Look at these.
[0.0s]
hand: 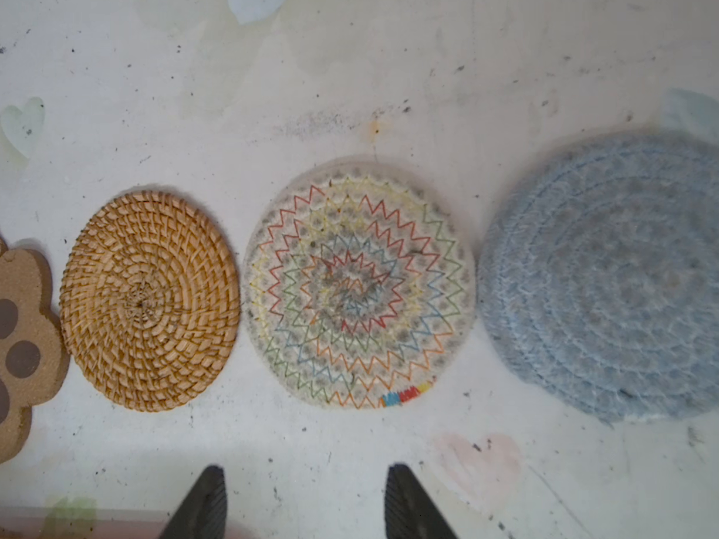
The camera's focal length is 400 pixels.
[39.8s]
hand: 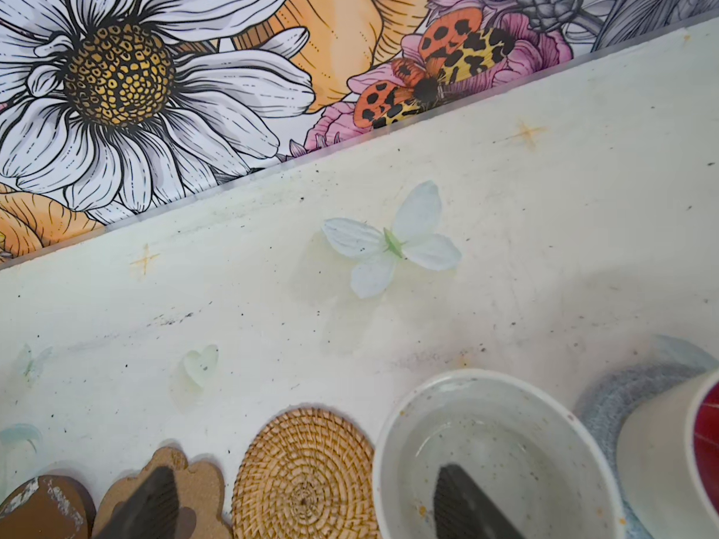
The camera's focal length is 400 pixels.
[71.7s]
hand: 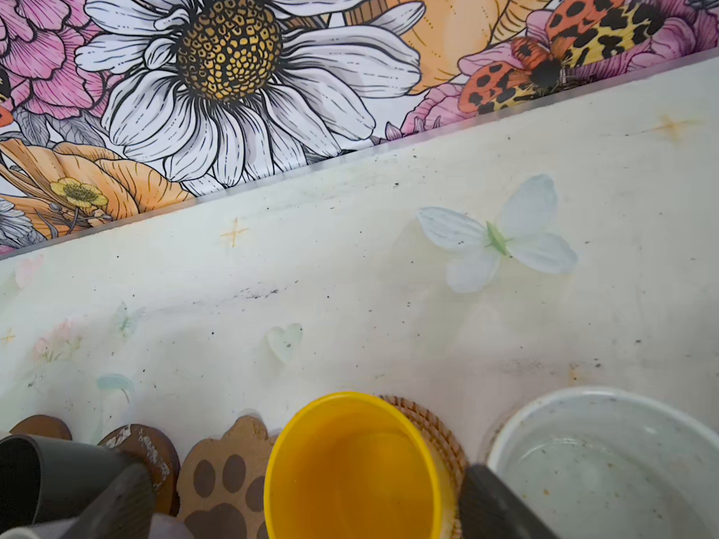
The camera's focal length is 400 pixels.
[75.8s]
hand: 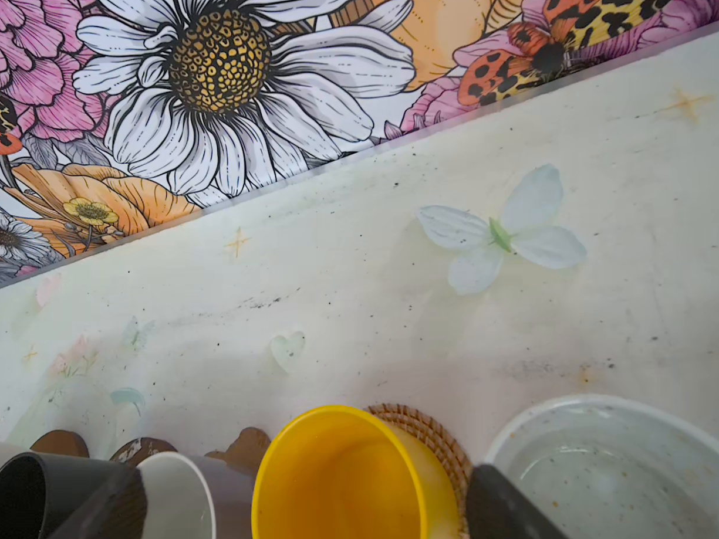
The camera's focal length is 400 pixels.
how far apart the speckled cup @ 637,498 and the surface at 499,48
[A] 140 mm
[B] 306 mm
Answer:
[B]
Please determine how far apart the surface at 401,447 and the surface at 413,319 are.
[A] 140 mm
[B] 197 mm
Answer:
[A]
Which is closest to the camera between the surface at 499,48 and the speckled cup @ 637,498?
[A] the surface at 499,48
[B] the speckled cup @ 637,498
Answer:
[B]
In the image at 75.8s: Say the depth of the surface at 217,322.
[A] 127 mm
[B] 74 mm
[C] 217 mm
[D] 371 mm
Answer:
[D]
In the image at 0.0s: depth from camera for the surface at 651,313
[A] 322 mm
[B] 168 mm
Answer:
[B]
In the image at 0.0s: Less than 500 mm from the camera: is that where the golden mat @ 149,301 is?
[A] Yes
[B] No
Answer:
[A]
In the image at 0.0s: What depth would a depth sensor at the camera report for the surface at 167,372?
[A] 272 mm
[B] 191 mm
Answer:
[B]
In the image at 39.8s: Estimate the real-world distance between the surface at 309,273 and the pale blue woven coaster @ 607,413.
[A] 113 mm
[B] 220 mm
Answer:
[B]
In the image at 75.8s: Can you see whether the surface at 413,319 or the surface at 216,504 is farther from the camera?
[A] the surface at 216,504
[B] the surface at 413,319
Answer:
[B]
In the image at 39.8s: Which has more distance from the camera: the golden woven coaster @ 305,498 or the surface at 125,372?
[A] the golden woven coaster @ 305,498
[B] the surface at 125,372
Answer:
[B]
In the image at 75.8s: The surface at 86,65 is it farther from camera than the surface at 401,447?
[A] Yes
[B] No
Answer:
[A]
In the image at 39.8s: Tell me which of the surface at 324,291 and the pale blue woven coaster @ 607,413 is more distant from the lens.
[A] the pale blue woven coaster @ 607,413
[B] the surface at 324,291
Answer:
[B]
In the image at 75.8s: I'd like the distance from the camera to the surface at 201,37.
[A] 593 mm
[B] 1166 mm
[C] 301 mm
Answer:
[C]
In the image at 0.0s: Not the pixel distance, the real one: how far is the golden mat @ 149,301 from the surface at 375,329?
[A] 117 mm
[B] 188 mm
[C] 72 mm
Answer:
[A]
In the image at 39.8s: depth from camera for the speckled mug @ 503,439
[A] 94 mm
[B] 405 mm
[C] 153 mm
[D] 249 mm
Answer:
[D]
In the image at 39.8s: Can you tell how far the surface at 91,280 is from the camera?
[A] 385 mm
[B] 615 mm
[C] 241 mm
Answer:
[A]
